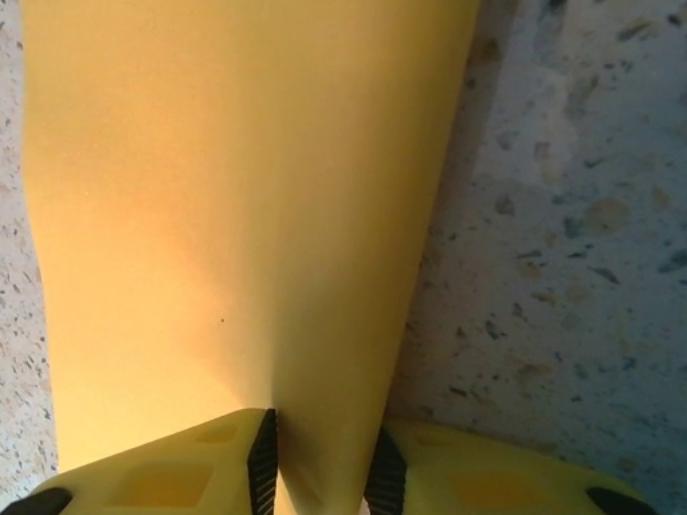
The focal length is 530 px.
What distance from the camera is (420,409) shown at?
86mm

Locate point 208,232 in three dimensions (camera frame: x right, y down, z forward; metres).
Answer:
(-0.024, -0.004, 0.091)

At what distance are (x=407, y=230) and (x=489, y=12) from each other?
2.9cm

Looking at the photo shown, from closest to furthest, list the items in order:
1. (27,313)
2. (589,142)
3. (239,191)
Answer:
(589,142)
(239,191)
(27,313)

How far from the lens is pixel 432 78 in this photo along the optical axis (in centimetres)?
6.4

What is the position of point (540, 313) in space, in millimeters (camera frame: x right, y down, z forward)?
(26, 7, 72)

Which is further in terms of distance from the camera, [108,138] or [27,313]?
[27,313]

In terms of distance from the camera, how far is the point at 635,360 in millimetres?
68

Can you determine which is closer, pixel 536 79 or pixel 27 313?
pixel 536 79

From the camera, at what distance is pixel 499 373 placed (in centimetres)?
7.8

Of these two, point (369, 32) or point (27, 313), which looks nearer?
point (369, 32)

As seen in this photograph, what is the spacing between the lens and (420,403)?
0.281 ft

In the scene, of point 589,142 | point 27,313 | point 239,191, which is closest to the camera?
point 589,142

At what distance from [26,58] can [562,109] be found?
0.320 feet

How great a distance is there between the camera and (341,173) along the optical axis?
2.90 inches

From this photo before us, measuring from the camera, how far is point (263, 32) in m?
0.07

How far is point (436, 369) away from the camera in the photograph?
0.08m

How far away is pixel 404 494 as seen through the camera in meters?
0.07

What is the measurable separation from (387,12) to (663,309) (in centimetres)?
4.9

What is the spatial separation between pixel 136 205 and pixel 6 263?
0.06m

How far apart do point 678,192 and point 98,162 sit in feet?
0.31

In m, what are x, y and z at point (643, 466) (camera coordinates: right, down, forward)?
(0.040, 0.028, 0.073)

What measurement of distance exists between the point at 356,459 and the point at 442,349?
2.5 centimetres
